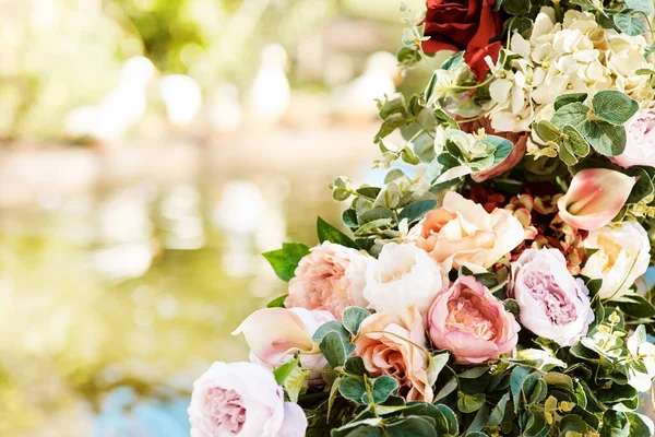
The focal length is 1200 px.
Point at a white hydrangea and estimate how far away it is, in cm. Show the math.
Position in the image: (563, 69)
Endpoints: (491, 95), (644, 38)
Size in the image = sqrt((644 - 491)^2 + (95 - 38)^2) = 163 px
Physical size ≈ 15.1 cm
Distance = focal length * physical size / size in the image = 1200 * 15.1 / 163 = 111.2 cm
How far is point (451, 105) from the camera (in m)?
1.167
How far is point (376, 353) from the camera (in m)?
1.013
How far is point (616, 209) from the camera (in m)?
1.110
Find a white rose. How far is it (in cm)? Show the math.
Position in the image: (403, 280)
Endpoints: (364, 287), (444, 273)
Size in the image = sqrt((444 - 364)^2 + (287 - 273)^2) = 81 px
Physical size ≈ 7.0 cm
Distance = focal length * physical size / size in the image = 1200 * 7.0 / 81 = 103.7 cm
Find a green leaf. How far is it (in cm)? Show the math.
Position in the image: (286, 259)
Endpoints: (274, 270), (304, 245)
Size in the image = sqrt((304 - 274)^2 + (270 - 245)^2) = 39 px
Physical size ≈ 4.0 cm
Distance = focal length * physical size / size in the image = 1200 * 4.0 / 39 = 123.1 cm
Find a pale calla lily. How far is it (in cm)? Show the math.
Position in the image: (276, 334)
Endpoints: (235, 330), (311, 339)
Size in the image = sqrt((311 - 235)^2 + (339 - 330)^2) = 77 px
Physical size ≈ 6.6 cm
Distance = focal length * physical size / size in the image = 1200 * 6.6 / 77 = 102.9 cm
